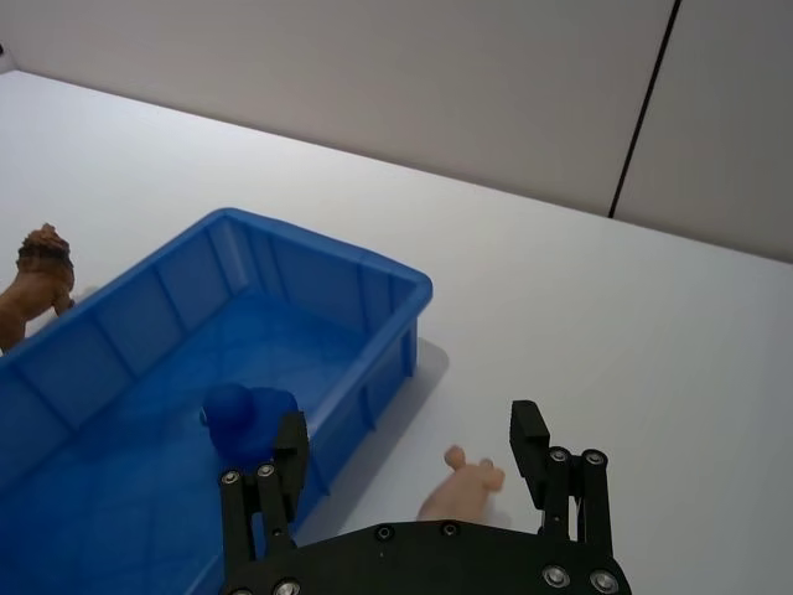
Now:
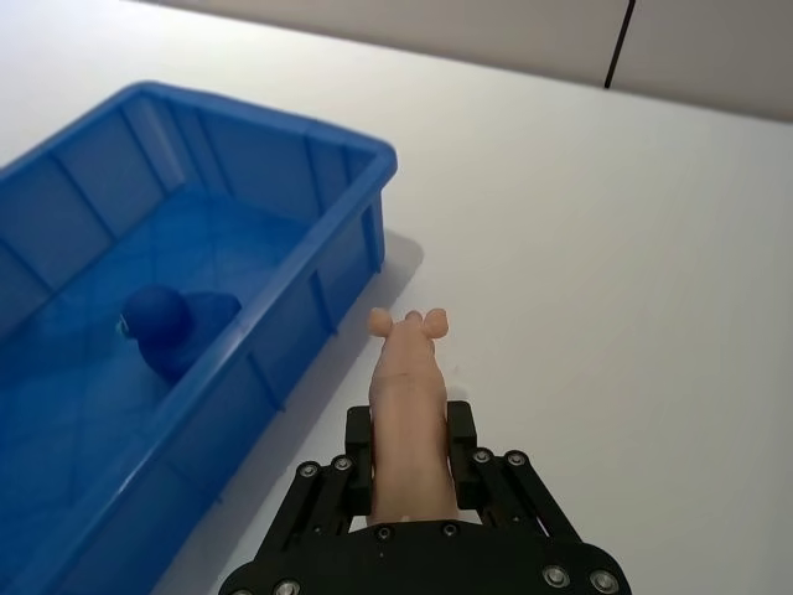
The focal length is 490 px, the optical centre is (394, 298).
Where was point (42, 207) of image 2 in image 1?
[140, 309]
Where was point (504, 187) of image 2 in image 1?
[521, 304]
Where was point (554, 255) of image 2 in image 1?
[562, 368]
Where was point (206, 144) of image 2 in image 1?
[272, 259]
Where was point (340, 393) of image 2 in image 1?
[376, 483]
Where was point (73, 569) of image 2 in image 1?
out of view
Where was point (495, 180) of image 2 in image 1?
[512, 296]
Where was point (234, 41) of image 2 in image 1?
[291, 158]
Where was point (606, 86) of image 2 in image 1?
[610, 215]
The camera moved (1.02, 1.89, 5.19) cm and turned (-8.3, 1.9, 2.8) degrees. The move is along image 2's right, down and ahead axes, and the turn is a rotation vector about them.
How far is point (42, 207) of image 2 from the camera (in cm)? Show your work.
Match in image 1: (140, 309)
Lens distortion: small
With the camera's turn undone = (140, 309) rotated by (8.3, -1.9, -2.8) degrees = (117, 250)
Parallax in x = 117 - 42 = 75 px
Pixels from centre = 117 - 394 = -277 px
Depth = (focal length * move right - pixels from centre * move ahead) / parallax = (490 * 1.02 - (-277) * 5.19) / 75 = (499.8 - (-1437.63)) / 75 = 1937.43 / 75 = 25.8 cm
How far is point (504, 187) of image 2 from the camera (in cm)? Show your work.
Match in image 1: (521, 304)
Lens distortion: small
With the camera's turn undone = (521, 304) rotated by (8.3, -1.9, -2.8) degrees = (503, 227)
Parallax in y = 227 - 187 = 40 px
Pixels from centre = 227 - 298 = -71 px
Depth = (focal length * move down - pixels from centre * move ahead) / parallax = (490 * 1.89 - (-71) * 5.19) / 40 = (926.1 - (-368.49)) / 40 = 1294.59 / 40 = 32.4 cm
